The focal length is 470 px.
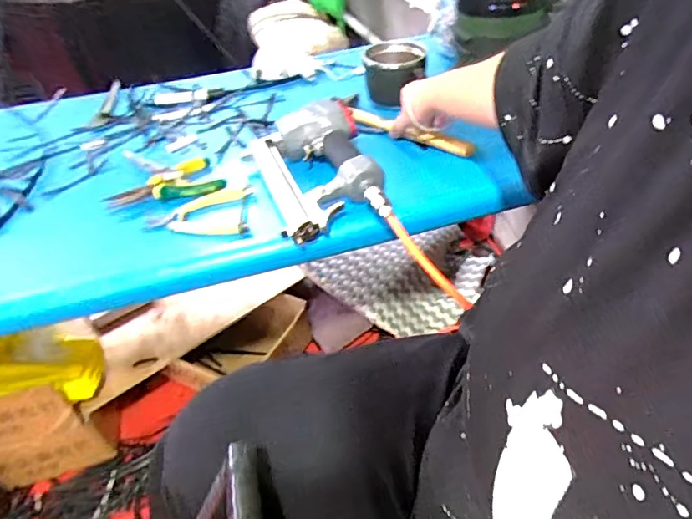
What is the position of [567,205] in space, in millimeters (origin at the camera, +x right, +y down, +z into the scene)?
(107, -26, 220)

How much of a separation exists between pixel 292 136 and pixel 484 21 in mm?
356

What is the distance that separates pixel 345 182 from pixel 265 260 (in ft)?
0.442

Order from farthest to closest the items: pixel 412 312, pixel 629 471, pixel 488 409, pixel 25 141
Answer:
pixel 412 312 > pixel 25 141 > pixel 488 409 > pixel 629 471

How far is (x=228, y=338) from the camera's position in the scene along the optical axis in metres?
1.069

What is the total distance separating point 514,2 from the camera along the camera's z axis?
683mm

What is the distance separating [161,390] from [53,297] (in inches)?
20.85

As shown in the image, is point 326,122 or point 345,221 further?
point 326,122

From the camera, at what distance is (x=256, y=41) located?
1.861 meters

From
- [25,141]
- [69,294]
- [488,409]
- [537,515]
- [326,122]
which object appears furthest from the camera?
[25,141]

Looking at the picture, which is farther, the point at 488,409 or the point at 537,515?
the point at 488,409

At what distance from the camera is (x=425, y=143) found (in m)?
0.698

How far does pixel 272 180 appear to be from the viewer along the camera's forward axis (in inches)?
25.36

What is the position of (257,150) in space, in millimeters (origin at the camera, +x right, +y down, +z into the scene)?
(-123, -156, 688)

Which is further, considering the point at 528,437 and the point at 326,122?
the point at 326,122

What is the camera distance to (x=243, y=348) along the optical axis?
3.542 ft

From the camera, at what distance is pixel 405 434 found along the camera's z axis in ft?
1.215

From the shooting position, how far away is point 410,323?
103.9cm

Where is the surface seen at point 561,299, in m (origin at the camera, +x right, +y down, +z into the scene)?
(0.087, 0.016, 0.184)

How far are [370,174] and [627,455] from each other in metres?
0.457

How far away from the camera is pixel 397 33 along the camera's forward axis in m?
1.564

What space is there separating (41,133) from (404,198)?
0.669 metres

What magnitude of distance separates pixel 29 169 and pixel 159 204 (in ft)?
0.917
